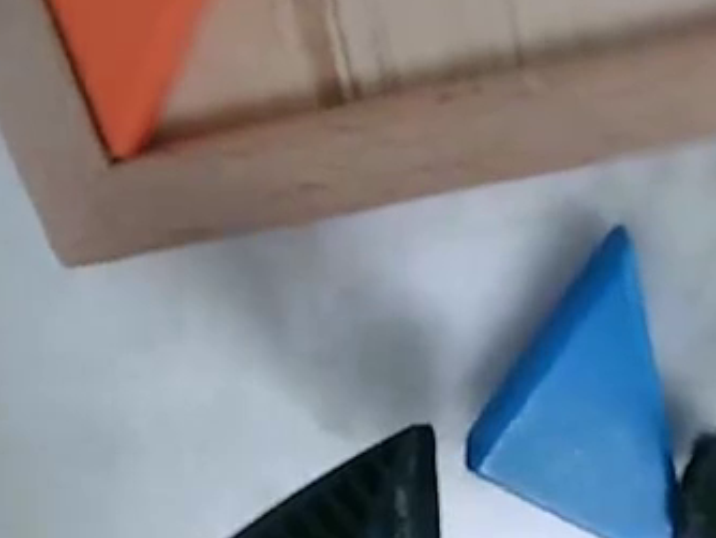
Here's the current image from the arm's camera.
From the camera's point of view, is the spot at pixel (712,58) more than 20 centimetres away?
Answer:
No
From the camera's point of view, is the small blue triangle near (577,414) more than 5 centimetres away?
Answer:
Yes
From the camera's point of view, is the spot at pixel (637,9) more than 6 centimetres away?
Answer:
Yes
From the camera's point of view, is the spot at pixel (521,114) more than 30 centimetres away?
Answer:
No
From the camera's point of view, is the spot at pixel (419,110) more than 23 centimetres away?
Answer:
No
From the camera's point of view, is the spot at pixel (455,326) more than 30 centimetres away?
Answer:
No
